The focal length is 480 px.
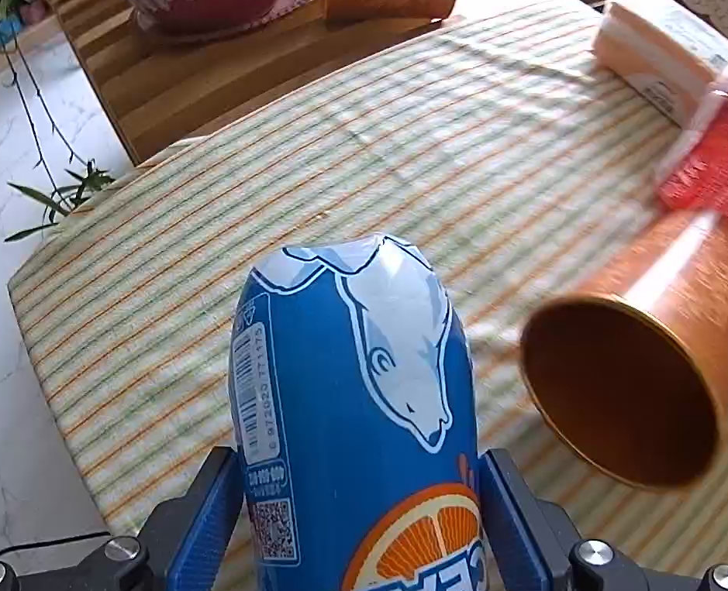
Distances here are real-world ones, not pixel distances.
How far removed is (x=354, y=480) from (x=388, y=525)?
0.44 inches

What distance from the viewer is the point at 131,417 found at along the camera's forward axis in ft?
0.525

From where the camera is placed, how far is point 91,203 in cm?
20.7

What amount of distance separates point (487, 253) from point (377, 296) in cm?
9.7

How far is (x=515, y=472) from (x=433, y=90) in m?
0.198

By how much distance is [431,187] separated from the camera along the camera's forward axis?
203mm

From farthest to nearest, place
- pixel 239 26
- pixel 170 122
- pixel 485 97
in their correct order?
pixel 239 26
pixel 170 122
pixel 485 97

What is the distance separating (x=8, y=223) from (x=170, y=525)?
146.9cm

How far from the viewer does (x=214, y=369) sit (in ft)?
0.553

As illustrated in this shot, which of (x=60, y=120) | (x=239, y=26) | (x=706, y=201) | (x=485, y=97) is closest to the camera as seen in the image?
(x=706, y=201)

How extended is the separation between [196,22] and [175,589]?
1.076 ft

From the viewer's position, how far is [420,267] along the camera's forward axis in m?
0.116

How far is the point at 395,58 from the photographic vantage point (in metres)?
0.246

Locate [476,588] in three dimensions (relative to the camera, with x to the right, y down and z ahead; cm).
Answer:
(2.5, 6.3, 8.7)

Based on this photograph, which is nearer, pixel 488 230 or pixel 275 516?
pixel 275 516

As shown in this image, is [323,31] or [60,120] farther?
[60,120]

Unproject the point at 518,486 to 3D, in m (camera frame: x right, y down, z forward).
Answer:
(0.034, 0.041, 0.095)

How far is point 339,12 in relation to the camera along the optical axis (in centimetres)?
27.9

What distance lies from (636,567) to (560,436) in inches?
3.26

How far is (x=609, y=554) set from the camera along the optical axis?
7.0 centimetres

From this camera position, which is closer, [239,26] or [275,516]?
[275,516]

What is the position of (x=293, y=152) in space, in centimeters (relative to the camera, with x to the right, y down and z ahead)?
(-3.2, -6.6, 21.3)

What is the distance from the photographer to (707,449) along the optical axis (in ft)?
0.358
